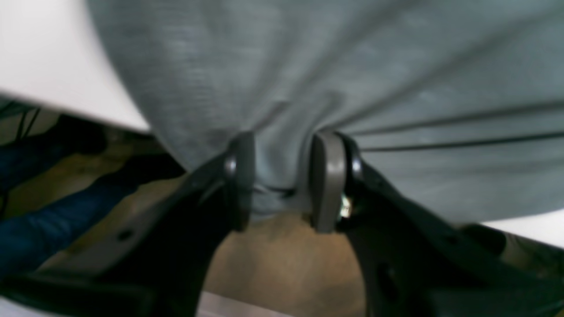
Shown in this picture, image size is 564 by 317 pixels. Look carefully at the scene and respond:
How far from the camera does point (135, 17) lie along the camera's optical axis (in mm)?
101

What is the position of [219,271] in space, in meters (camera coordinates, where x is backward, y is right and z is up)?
(-1.157, -0.326, -0.538)

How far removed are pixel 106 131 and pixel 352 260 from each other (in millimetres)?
1164

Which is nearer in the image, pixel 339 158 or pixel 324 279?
pixel 339 158

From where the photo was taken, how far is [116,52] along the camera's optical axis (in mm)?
107

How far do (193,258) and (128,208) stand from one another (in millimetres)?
1225

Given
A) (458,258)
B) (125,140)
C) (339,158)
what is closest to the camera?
(458,258)

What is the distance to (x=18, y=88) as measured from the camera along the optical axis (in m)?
0.12

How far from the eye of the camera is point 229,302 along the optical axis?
3.828 ft

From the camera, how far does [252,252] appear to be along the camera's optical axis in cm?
110.2

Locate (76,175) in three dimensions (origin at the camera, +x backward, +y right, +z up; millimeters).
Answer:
(-1018, -902, -60)

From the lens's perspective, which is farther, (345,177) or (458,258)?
(345,177)

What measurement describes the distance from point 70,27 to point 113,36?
18mm

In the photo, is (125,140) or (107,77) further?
(125,140)

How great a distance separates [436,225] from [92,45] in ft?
0.49

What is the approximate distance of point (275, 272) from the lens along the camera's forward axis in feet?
3.69

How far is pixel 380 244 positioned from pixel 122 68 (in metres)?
0.13

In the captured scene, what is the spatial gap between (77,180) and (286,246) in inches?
37.62

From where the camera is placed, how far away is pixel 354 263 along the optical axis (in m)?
1.08

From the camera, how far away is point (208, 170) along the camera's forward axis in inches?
3.55

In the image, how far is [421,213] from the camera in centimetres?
6.9

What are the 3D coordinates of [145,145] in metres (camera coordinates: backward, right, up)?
(-0.960, -0.569, 0.065)

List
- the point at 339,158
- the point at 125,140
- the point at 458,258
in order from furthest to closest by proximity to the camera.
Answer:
the point at 125,140 → the point at 339,158 → the point at 458,258
